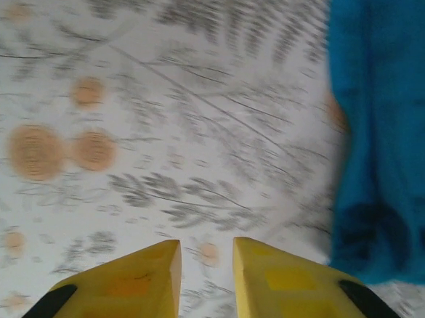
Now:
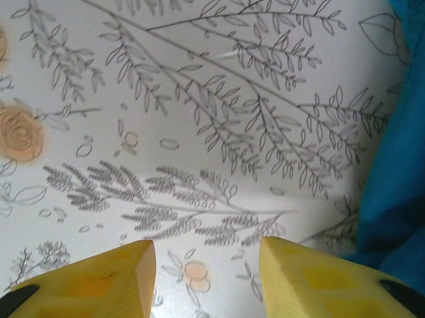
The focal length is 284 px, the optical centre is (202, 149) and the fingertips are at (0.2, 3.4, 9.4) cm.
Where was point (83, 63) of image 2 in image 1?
[153, 110]
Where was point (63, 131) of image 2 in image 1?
[130, 150]
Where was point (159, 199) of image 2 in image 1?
[190, 199]
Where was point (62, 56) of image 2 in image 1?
[139, 104]
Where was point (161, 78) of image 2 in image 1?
[203, 124]
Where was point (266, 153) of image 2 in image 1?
[261, 172]
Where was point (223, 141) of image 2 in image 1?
[235, 163]
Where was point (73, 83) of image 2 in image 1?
[143, 121]
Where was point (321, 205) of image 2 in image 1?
[291, 205]
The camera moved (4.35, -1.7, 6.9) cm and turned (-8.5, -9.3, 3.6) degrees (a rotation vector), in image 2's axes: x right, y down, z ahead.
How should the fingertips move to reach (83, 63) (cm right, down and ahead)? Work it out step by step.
In image 1: (153, 110)
Lens distortion: small
With the camera's turn undone = (153, 110) rotated by (8.5, 9.3, -3.6) degrees = (195, 69)
Shift in x = 195 − 83 = 112 px
Pixels from centre = 195 − 202 = -7 px
Depth = (focal length × move right − pixels from centre × move ahead) ÷ shift = (284 × 4.35 − (-7) × 6.9) ÷ 112 = (1235.4 − (-48.3)) ÷ 112 = 1283.7 ÷ 112 = 11.5 cm
Right of the camera = (x − centre x) × depth ÷ focal length = (83 − 202) × 11.5 ÷ 284 = -4.8 cm
Down from the camera = (y − centre y) × depth ÷ focal length = (63 − 149) × 11.5 ÷ 284 = -3.5 cm
Offset = (right, down, depth) − fingertips = (-4.8, -3.5, 11.5) − (0.2, 3.4, 9.4) = (-5.0, -6.9, 2.1) cm
Between the fingers? no
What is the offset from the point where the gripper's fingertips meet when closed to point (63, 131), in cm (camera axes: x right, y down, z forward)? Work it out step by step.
In image 1: (130, 150)
Lens distortion: small
With the camera's turn undone = (130, 150) rotated by (8.5, 9.3, -3.6) degrees = (176, 111)
Shift in x = 176 − 63 = 113 px
Pixels from centre = 176 − 202 = -26 px
Depth = (focal length × move right − pixels from centre × move ahead) ÷ shift = (284 × 4.35 − (-26) × 6.9) ÷ 113 = (1235.4 − (-179.4)) ÷ 113 = 1414.8 ÷ 113 = 12.5 cm
Right of the camera = (x − centre x) × depth ÷ focal length = (63 − 202) × 12.5 ÷ 284 = -6.1 cm
Down from the camera = (y − centre y) × depth ÷ focal length = (131 − 149) × 12.5 ÷ 284 = -0.8 cm
Offset = (right, down, depth) − fingertips = (-6.1, -0.8, 12.5) − (0.2, 3.4, 9.4) = (-6.3, -4.2, 3.1) cm
Between the fingers? no
